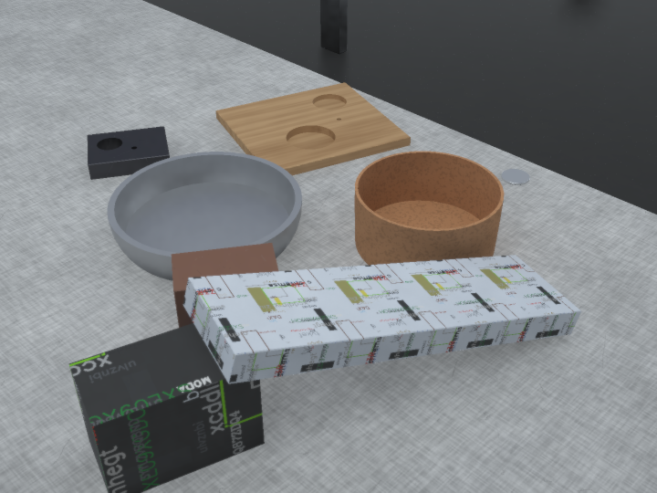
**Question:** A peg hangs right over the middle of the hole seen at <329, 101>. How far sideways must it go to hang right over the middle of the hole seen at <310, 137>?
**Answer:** 0.070 meters

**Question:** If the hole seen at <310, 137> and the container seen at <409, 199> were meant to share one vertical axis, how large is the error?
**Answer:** 0.167 meters

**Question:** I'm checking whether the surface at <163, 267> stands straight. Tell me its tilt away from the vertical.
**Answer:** 11°

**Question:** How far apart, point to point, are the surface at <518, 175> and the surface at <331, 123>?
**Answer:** 0.172 meters

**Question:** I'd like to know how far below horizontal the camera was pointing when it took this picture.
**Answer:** 36°

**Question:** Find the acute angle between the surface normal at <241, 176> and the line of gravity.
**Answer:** 71°

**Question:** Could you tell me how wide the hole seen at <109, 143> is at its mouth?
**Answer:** 0.021 meters

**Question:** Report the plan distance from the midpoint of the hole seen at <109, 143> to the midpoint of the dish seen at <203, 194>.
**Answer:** 0.144 meters

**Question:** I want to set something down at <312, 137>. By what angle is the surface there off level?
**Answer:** 1°

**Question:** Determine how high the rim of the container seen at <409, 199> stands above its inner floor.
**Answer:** 0.042 meters

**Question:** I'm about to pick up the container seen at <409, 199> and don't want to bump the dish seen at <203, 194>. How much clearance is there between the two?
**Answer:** 0.038 meters

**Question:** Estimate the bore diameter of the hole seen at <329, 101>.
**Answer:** 0.032 meters

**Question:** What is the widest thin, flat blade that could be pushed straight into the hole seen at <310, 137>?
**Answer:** 0.043 meters

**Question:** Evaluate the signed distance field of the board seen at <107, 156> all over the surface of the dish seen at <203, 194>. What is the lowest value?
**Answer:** 0.029 meters

